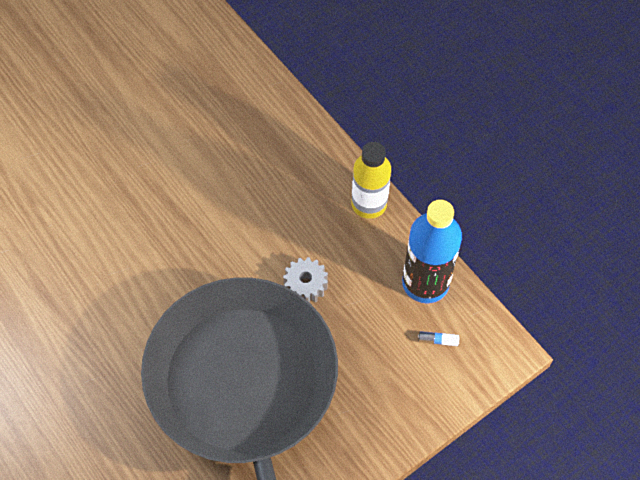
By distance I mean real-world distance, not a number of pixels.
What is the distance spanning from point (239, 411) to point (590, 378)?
1215 mm

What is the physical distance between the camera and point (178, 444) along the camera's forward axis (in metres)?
1.289

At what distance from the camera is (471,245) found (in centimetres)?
249.8

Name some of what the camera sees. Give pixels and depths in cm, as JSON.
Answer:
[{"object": "gear", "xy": [306, 273], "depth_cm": 142.3}, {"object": "pan", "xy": [240, 371], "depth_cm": 137.4}]

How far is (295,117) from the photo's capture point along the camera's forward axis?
1.552 m

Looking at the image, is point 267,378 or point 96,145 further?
point 96,145

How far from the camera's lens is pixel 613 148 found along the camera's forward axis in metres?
2.618

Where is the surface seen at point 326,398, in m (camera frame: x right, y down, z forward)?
(0.008, 0.191, 1.323)

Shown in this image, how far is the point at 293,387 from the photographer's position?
4.476 ft

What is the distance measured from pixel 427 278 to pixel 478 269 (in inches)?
44.79

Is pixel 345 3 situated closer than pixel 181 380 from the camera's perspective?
No

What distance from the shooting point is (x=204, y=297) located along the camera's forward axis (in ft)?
4.558

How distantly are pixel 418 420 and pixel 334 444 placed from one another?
10.8 centimetres

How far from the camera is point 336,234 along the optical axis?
1.467m

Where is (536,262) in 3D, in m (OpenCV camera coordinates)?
(0.490, 0.051, 2.479)

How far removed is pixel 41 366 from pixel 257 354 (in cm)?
27.2

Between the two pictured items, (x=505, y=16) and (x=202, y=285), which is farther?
(x=505, y=16)

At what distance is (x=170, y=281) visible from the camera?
1.435m
